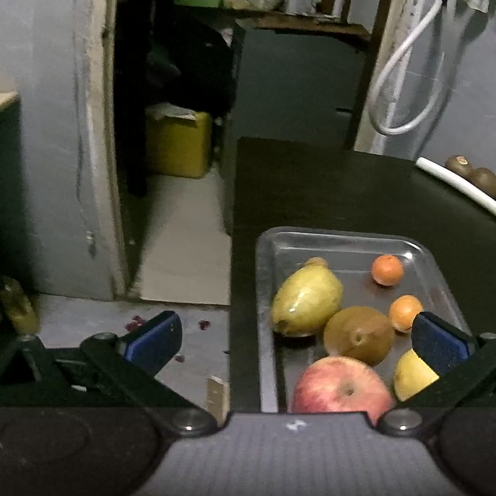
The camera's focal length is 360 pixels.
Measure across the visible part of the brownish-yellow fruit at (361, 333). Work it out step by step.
Actual size ≈ 5.3 cm
Edges: (326, 325), (393, 342)
Size in pixels = √((393 - 326)² + (342 - 325)²) = 69 px
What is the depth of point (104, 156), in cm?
86.1
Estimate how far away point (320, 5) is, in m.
1.757
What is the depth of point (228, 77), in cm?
163.3
